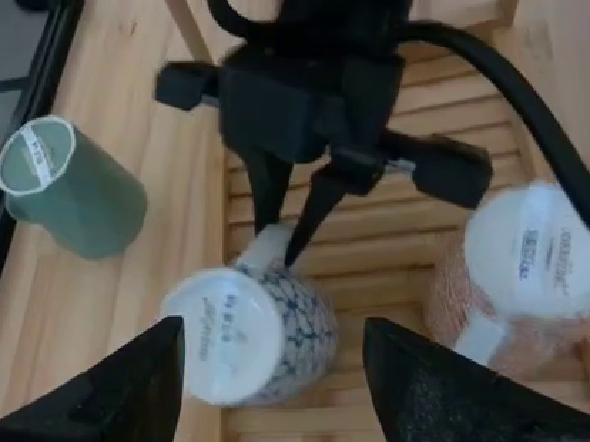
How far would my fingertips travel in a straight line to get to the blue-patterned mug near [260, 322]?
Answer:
126mm
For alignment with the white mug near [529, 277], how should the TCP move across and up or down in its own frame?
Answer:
right 122mm, down 23mm
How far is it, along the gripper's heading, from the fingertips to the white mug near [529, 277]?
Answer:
99mm
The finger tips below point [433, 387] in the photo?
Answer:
no
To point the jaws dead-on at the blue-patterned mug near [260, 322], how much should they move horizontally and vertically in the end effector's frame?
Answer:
left 1mm, down 54mm
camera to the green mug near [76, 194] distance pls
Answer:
349mm
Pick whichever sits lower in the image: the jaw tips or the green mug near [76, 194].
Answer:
the jaw tips
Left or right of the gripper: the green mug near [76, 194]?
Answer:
left
